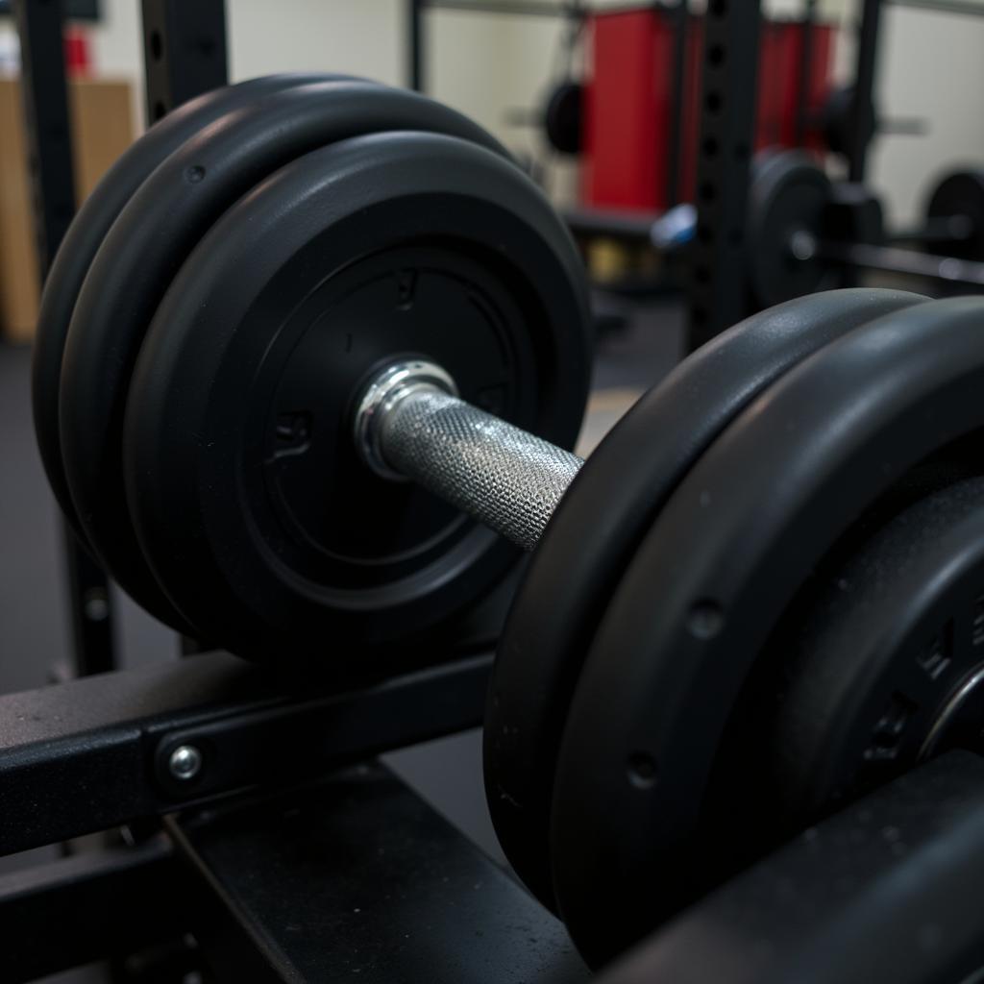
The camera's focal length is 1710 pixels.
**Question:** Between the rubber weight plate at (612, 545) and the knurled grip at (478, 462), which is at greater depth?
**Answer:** knurled grip

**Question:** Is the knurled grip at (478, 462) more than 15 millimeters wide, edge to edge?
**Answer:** Yes

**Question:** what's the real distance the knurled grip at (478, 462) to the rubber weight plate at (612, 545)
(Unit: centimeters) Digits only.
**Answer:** 16.8

